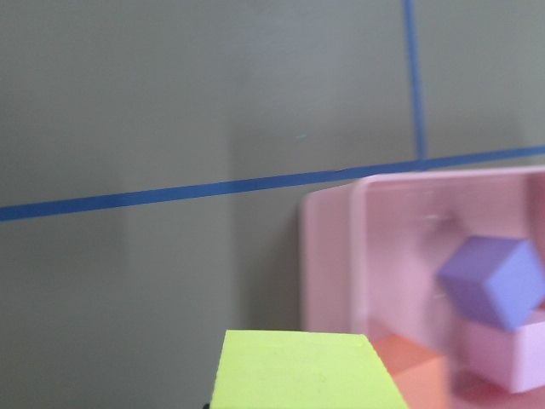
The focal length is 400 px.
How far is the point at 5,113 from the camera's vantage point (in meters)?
0.267

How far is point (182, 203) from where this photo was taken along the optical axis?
0.305 metres

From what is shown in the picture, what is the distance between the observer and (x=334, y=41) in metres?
0.344

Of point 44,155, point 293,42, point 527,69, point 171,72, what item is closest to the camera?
point 44,155

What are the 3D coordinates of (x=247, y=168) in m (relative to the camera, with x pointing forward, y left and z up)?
(0.321, 0.020, 0.031)

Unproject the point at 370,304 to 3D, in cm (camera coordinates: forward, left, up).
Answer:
(36.0, -8.9, -8.9)

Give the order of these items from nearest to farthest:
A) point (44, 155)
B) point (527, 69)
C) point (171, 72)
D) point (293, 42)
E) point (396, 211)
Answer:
point (44, 155) → point (171, 72) → point (293, 42) → point (396, 211) → point (527, 69)

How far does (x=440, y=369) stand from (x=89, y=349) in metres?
0.275

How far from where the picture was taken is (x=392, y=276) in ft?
1.200

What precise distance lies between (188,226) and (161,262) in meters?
0.034

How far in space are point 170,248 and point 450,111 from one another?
293 mm

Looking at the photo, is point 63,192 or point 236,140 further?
point 236,140

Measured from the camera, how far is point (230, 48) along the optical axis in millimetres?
315

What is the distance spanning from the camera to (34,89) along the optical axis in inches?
10.70

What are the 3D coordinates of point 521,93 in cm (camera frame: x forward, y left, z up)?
(41.4, -26.2, 11.9)

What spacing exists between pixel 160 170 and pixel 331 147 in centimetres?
14.6

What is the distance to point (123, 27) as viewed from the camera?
0.289 meters

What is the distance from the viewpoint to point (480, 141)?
1.307ft

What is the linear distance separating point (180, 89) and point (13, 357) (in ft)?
0.737

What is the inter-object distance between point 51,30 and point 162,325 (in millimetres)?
226

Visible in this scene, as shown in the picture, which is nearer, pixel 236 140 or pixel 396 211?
pixel 236 140

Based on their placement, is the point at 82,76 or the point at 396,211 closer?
the point at 82,76

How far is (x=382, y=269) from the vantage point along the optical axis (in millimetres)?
362
